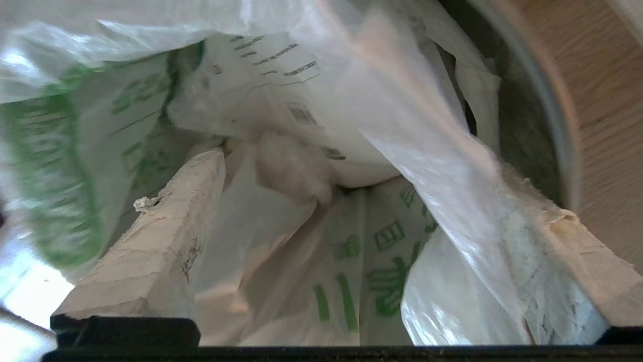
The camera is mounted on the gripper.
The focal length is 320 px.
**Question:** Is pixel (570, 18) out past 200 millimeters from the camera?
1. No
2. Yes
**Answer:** 2

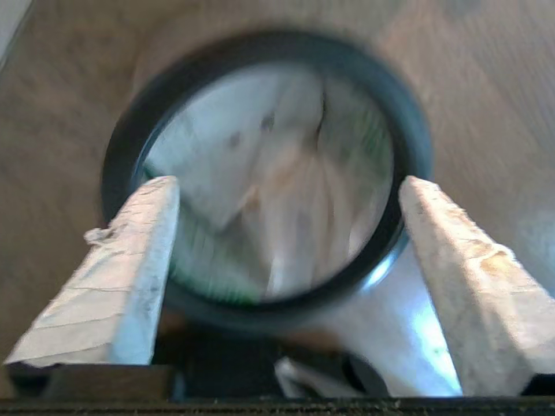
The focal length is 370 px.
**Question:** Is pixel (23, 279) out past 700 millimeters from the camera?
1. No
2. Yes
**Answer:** 1

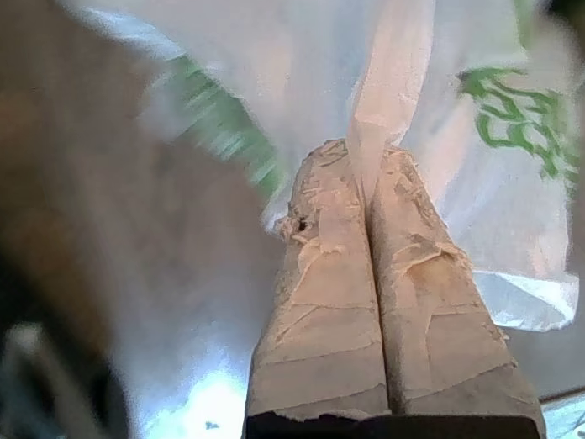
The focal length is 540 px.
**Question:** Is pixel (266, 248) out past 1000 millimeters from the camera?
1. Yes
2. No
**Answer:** 2

